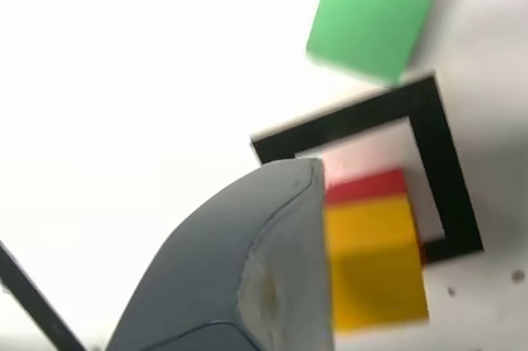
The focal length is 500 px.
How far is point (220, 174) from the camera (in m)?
0.267
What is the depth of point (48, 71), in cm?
24.7
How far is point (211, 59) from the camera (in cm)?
23.9
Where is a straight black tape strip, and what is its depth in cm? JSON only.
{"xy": [12, 274], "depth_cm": 30.9}
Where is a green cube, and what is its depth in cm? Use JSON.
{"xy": [369, 15], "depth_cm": 18.8}
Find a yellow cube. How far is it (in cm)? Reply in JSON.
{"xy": [377, 260], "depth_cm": 19.9}
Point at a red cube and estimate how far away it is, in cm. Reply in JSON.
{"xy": [364, 186], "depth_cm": 24.8}
